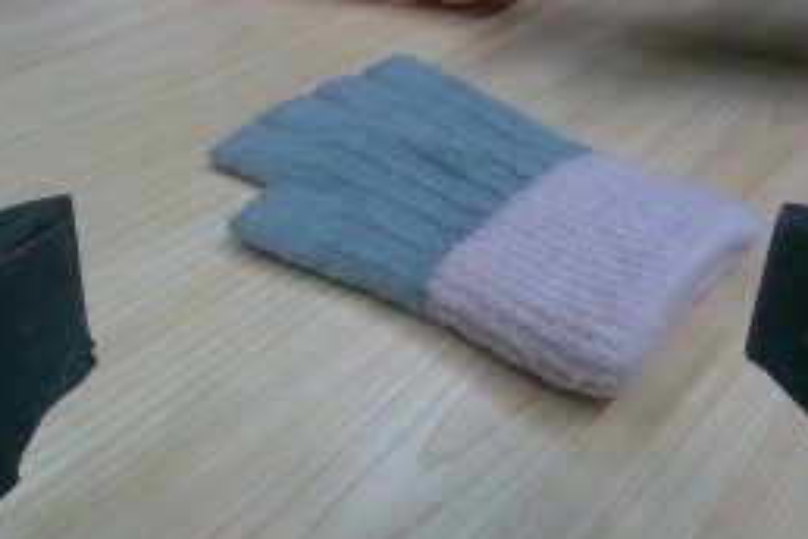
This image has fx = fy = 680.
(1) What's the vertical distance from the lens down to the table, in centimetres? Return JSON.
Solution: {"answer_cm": 13}
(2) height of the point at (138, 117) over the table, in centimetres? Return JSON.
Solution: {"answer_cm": 0}
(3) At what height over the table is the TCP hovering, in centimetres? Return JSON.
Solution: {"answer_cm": 6}
